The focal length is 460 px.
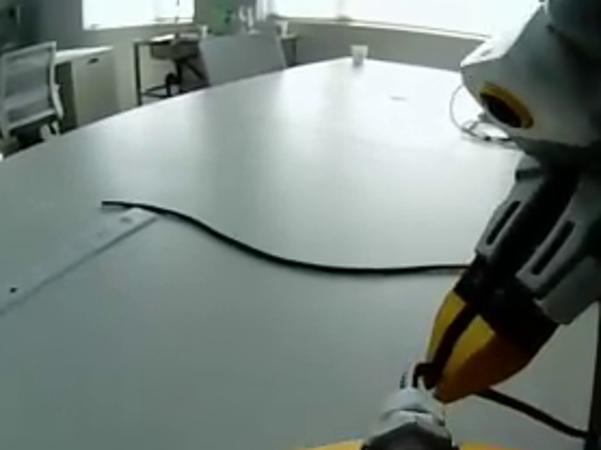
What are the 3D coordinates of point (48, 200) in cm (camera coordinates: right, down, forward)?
(-43.7, -4.5, 70.1)

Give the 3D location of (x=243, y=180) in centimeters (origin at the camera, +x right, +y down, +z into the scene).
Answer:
(-9.4, -7.1, 74.1)

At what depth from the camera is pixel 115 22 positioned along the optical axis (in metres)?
3.961

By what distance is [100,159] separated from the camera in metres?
0.866

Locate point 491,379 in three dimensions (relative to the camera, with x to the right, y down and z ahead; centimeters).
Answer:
(8.2, 6.9, 18.1)

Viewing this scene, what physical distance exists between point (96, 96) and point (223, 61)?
2.384 metres

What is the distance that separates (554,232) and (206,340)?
1.062 ft

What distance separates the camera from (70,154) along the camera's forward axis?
2.963 ft

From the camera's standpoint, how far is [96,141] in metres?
0.979

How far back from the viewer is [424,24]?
2.377 meters

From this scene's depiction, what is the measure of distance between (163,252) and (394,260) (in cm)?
28.1

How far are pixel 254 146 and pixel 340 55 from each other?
203.5 cm

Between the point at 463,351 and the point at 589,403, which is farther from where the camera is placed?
the point at 589,403

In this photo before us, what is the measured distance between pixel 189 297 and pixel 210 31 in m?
3.110

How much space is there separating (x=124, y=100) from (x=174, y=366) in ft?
13.007

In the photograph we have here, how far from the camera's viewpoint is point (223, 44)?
162.6 centimetres

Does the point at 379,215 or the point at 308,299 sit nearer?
the point at 308,299

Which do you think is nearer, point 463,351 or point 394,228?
point 463,351

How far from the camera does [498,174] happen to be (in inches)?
30.12

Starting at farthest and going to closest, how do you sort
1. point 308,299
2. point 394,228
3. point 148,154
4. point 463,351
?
point 148,154, point 394,228, point 308,299, point 463,351

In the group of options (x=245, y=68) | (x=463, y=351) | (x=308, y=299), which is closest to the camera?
(x=463, y=351)

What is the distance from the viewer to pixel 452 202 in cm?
65.8

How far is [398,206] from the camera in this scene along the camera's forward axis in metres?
0.648
